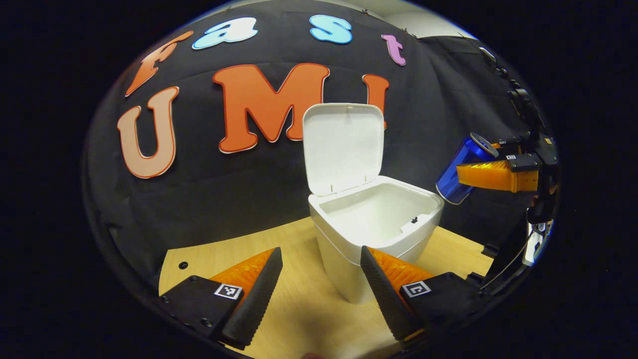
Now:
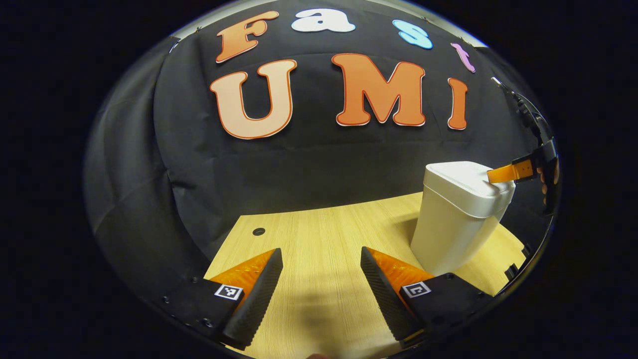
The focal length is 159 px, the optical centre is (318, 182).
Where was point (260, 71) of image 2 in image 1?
[149, 103]
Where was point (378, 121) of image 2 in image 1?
[267, 141]
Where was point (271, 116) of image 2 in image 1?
[159, 153]
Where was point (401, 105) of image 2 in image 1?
[295, 117]
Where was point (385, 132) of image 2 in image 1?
[279, 151]
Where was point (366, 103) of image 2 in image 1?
[251, 122]
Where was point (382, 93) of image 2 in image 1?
[270, 107]
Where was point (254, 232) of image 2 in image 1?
[180, 266]
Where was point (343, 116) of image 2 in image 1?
[226, 143]
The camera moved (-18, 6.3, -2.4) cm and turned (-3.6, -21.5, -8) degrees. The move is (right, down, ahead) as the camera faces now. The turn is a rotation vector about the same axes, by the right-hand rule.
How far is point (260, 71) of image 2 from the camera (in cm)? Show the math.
Same point in image 1: (149, 103)
Lens distortion: too large to triangulate
Depth ≈ 39.8 cm
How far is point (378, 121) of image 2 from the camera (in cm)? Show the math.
Same point in image 1: (267, 141)
Lens distortion: too large to triangulate
Depth ≈ 53.6 cm
